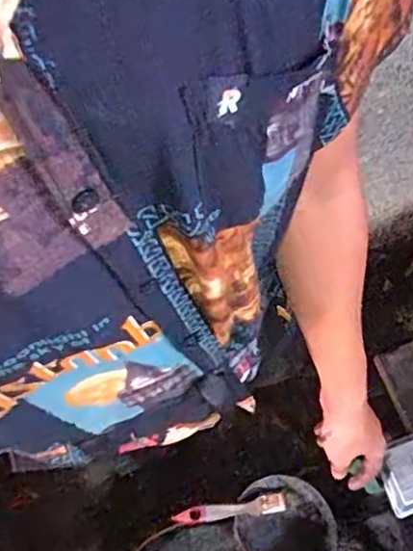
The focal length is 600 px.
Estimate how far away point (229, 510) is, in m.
0.730
